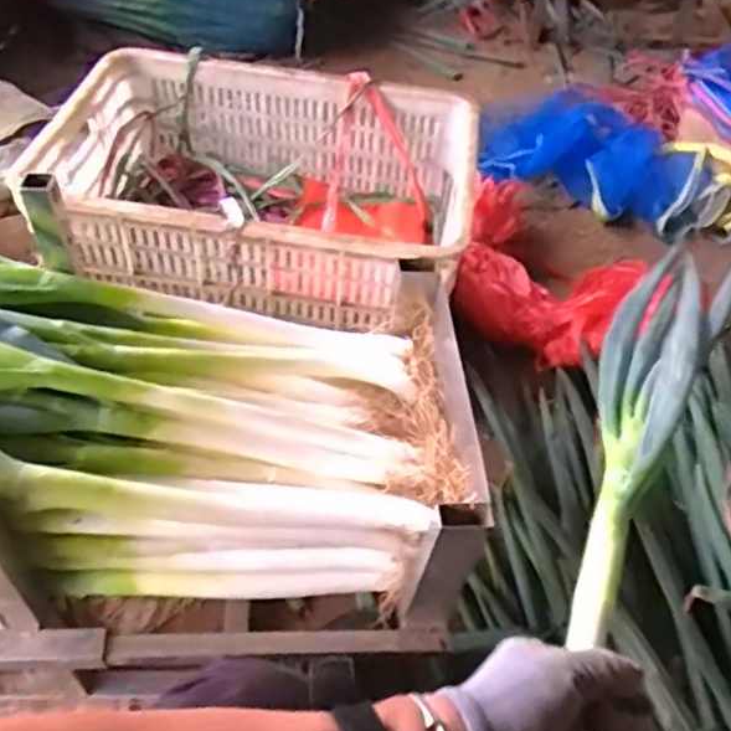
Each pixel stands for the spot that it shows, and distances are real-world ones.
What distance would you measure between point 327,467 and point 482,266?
59.4 centimetres

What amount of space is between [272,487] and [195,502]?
67 millimetres

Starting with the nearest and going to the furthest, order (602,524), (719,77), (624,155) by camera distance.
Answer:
(602,524) < (719,77) < (624,155)

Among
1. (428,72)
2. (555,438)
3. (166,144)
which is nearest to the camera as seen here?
(555,438)

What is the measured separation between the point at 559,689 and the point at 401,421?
0.34 metres

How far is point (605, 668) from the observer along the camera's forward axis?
40.1 cm

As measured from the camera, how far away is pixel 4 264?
65.8 centimetres

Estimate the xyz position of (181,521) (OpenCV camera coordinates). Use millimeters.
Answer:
(-141, 120, 567)

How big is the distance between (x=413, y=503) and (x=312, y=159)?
650 mm

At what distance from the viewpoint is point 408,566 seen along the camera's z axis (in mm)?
623

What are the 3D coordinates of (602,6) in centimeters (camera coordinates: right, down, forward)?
(62.1, -94.0, 195.1)

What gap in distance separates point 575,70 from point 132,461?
150.0 centimetres

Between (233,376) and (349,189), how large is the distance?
52.8cm

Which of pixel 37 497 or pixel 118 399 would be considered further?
pixel 118 399

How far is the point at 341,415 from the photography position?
71.0 cm

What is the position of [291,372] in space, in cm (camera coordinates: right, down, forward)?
(-6.9, 0.7, 69.0)

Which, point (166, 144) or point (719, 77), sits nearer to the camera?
point (166, 144)

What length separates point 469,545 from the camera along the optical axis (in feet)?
1.80

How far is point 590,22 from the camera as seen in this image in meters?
1.86

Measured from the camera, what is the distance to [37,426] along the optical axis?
558 millimetres

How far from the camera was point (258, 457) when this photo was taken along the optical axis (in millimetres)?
616

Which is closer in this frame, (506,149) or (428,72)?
(506,149)

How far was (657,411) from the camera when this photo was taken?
56.6 cm
